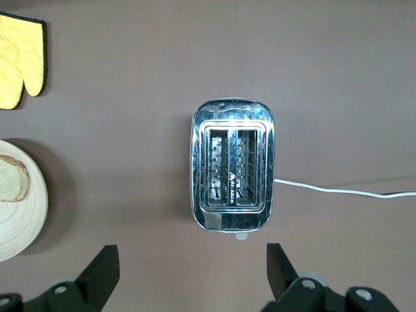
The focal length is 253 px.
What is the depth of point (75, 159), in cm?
63.7
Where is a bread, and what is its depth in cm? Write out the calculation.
Pixel: (13, 179)
Edges: (14, 158), (14, 201)
Apparent size = 201 - 158 = 43 px
Physical size: about 10.7 cm
Distance = focal length * physical size / apparent size = 253 * 10.7 / 43 = 63.0 cm
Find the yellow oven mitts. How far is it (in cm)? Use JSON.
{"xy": [20, 61], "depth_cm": 60.7}
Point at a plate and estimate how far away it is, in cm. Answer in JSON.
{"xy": [20, 214], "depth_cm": 63.0}
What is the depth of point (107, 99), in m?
0.63
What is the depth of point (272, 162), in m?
0.47
